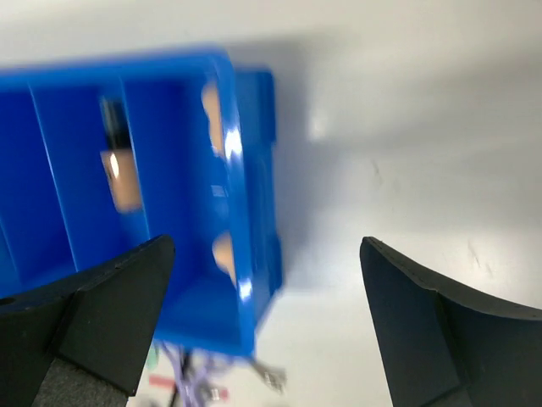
[request] From the camera's point of view, how much farther is the sponge at (222, 250) than the spot at pixel (16, 381)? Answer in a sentence.
[reply] Along the viewing axis, the sponge at (222, 250) lies beyond the spot at pixel (16, 381) by 19.6 cm.
[request] From the camera's point of view, how much farther is the spot at pixel (63, 203) than the spot at pixel (483, 116)? Answer in a sentence.
[reply] Along the viewing axis, the spot at pixel (63, 203) lies beyond the spot at pixel (483, 116) by 6.1 cm.
[request] Estimate the distance between the camera and the spot at pixel (384, 195). Answer in a sentence.
[reply] The spot at pixel (384, 195) sits 24.8 cm from the camera.
[request] What is the distance between the camera and the spot at pixel (303, 156)? Answer in a sentence.
[reply] From the viewpoint of this photo, the spot at pixel (303, 156) is 25.8 cm away.
[request] Distance of the bottle at (118, 165) from the lens? Answer in a sentence.
[reply] The distance between the lens and the bottle at (118, 165) is 26.5 cm.
[request] Could you estimate how far the spot at pixel (395, 205) is from the camera? Answer in a sentence.
[reply] The distance from the camera to the spot at pixel (395, 205) is 24.8 cm.
[request] From the camera's point of view, is the spot at pixel (327, 276) more than 10 cm away?
[reply] yes
